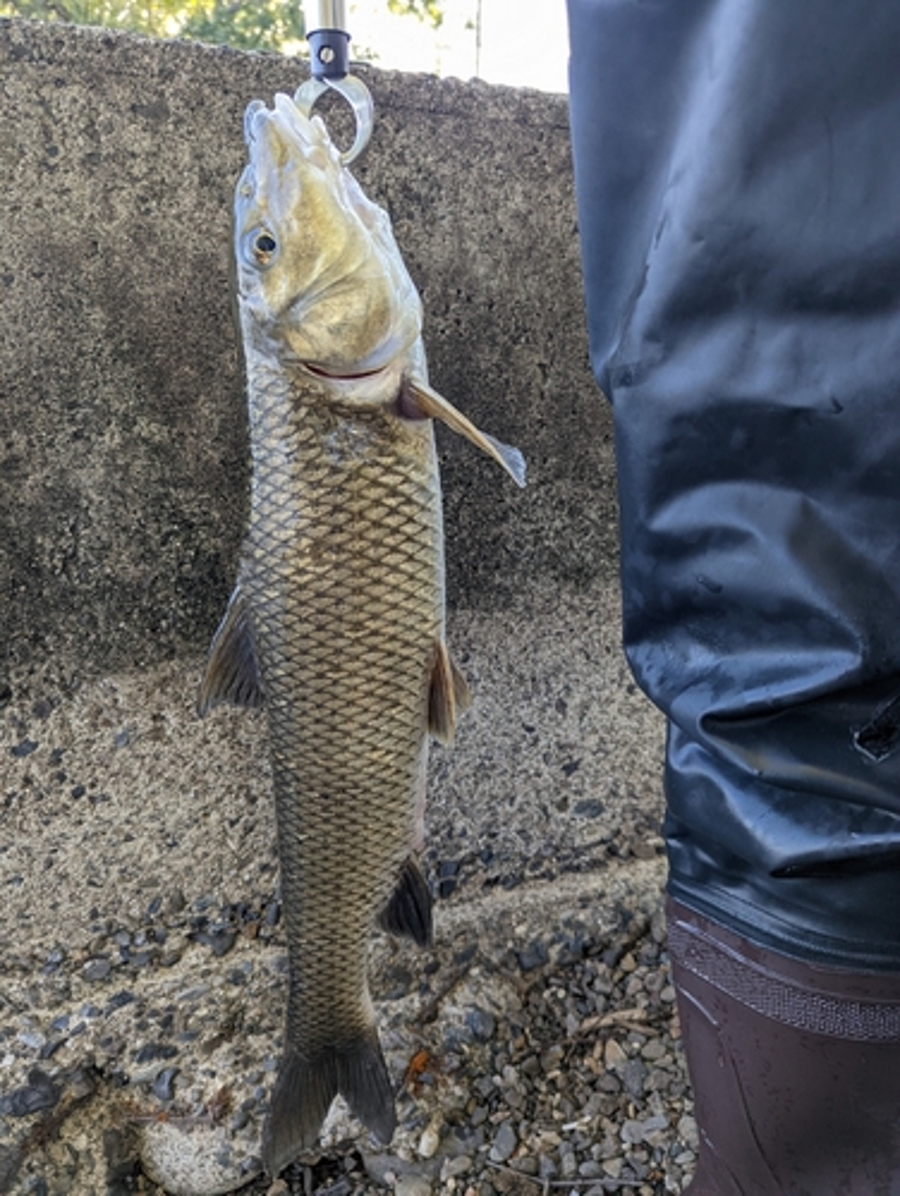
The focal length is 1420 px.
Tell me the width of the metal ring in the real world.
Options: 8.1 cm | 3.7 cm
3.7 cm
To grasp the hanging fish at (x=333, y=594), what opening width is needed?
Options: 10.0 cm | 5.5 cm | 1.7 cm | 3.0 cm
10.0 cm
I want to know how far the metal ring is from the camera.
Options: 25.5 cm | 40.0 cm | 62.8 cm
62.8 cm
